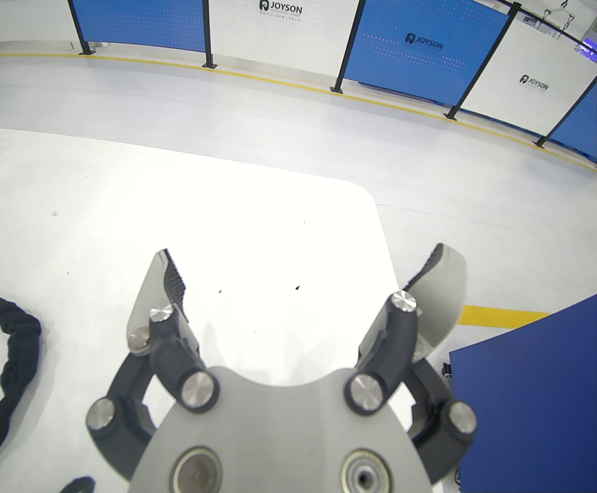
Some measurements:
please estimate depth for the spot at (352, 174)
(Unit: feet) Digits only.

5.0

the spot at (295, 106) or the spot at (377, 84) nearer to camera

spot at (295, 106)

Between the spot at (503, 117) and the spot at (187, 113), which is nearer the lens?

spot at (187, 113)

